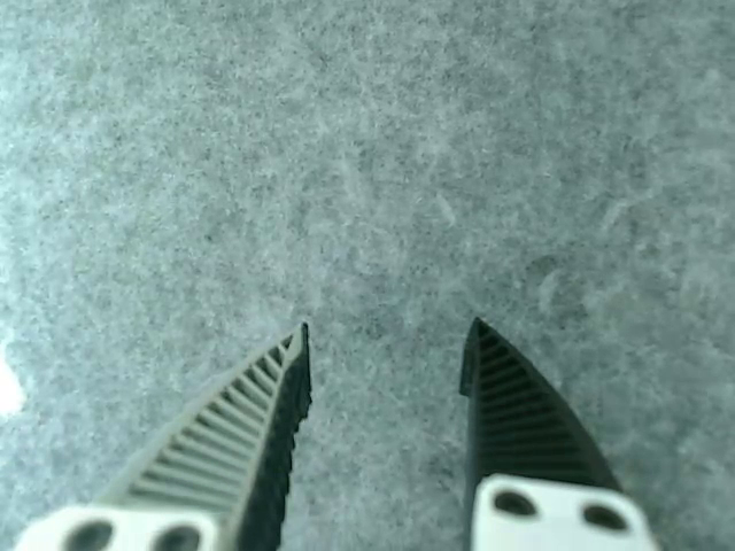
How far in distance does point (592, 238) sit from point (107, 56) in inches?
6.33

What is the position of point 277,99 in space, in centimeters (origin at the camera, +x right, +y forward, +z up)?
(-2.4, 16.3, 5.3)

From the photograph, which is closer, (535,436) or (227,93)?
(535,436)

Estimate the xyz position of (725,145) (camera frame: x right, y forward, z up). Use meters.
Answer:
(0.110, 0.155, 0.037)

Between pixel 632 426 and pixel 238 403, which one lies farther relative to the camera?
pixel 632 426

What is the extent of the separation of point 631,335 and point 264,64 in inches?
5.40

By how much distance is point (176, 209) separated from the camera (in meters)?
0.16

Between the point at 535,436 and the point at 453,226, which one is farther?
the point at 453,226

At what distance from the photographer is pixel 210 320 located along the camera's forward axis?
15.6 cm

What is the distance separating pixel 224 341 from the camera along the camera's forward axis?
155 mm

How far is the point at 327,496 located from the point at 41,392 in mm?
91

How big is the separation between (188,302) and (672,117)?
155 millimetres

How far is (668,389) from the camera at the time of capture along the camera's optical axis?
150 mm

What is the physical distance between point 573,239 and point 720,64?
7.0 centimetres

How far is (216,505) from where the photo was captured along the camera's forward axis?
0.08m

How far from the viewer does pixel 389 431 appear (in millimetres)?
151

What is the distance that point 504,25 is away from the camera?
0.535ft

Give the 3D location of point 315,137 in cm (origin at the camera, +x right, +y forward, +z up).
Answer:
(-1.2, 16.1, 4.1)

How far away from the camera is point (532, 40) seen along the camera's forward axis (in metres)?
0.16

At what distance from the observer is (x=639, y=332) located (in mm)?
151

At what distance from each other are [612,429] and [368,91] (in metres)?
0.12
